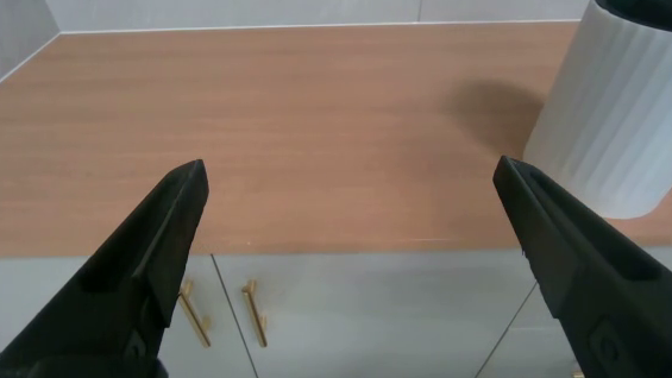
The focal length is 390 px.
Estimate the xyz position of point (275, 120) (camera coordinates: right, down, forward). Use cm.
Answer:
(-9.0, -10.2, 56.9)

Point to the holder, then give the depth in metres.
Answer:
(628,101), 0.353 metres

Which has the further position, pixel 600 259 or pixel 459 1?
pixel 459 1

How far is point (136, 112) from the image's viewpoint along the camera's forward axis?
0.585 m

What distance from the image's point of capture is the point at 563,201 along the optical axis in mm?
101

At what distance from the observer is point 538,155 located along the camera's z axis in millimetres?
463

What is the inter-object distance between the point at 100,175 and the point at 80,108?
19.1 cm

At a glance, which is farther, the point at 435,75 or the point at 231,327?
the point at 435,75

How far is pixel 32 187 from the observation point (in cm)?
46.4

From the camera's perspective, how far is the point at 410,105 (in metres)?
0.605

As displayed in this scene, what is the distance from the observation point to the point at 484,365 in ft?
2.443

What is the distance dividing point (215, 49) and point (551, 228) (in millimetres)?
772

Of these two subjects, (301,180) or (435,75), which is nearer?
(301,180)

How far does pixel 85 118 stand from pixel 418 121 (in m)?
0.504

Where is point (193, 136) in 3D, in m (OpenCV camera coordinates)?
(-0.202, -0.076, 0.540)

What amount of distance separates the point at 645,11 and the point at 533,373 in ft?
2.304

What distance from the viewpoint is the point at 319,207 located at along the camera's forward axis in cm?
44.3

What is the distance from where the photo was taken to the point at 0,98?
619mm
